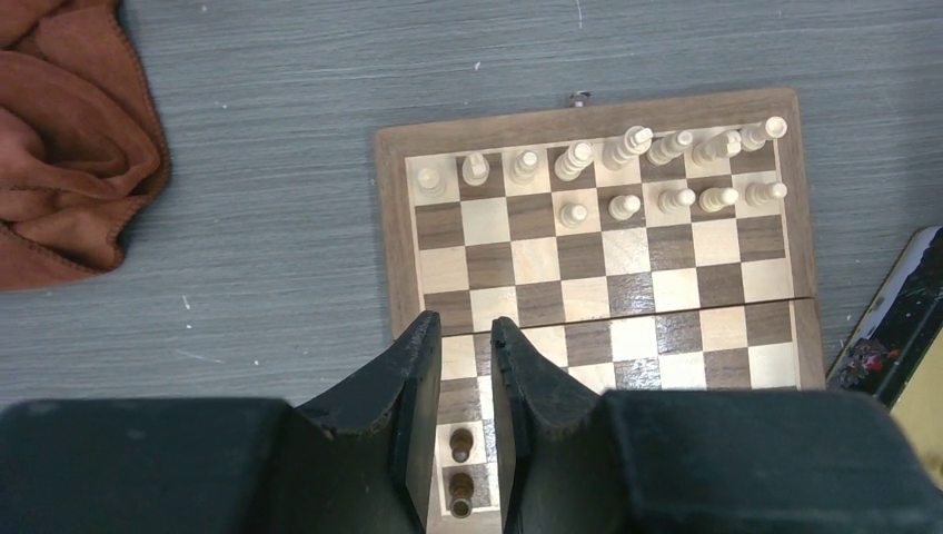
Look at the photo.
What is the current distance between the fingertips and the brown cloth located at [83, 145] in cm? 33.7 centimetres
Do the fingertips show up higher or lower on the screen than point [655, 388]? higher
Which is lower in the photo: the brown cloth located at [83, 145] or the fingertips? the fingertips
